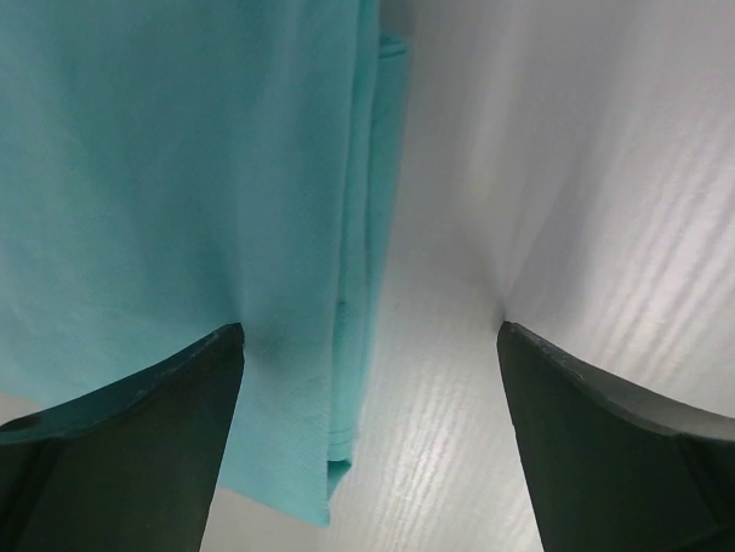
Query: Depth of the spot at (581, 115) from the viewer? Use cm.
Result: 12 centimeters from the camera.
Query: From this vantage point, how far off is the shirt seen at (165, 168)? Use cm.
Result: Approximately 15 centimeters.
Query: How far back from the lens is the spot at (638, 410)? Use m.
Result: It's roughly 0.08 meters from the lens.
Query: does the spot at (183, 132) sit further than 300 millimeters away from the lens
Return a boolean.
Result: false
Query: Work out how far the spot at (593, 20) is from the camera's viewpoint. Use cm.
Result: It's roughly 11 centimeters from the lens.
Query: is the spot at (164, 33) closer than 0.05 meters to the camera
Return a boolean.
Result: false
